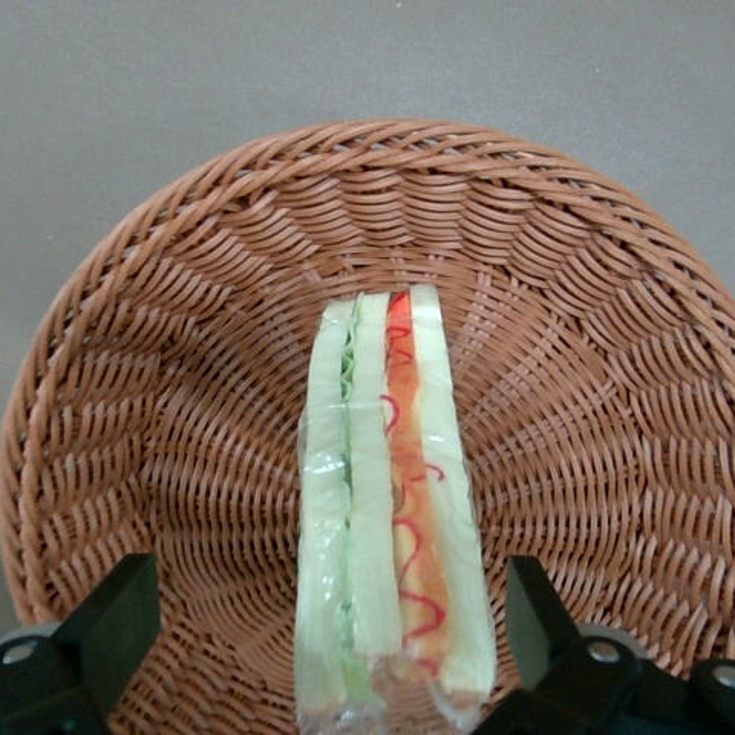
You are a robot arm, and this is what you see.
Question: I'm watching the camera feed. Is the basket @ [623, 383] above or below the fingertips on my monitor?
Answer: The basket @ [623, 383] appears above the fingertips in the picture.

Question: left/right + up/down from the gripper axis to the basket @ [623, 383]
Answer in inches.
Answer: It's 4.5 inches right and 1.4 inches up in the gripper's frame.

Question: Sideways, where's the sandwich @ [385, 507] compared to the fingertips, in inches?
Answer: 0.5 inches right.

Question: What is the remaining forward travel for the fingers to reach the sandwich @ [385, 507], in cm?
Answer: Around 0.8 centimetres to go.

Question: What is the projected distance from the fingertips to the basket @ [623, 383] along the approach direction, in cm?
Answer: That'd be 8.9 centimetres.

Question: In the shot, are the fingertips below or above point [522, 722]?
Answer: The fingertips appear above point [522, 722] in the shot.

